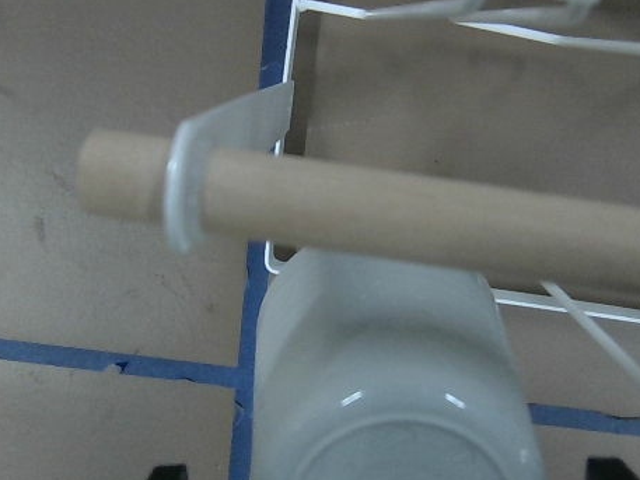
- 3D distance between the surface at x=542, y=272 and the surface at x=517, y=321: 7.7in
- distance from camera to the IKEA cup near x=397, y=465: 4.7in
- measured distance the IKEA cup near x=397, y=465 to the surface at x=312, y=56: 7.0in
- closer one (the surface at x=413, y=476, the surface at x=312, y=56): The surface at x=413, y=476
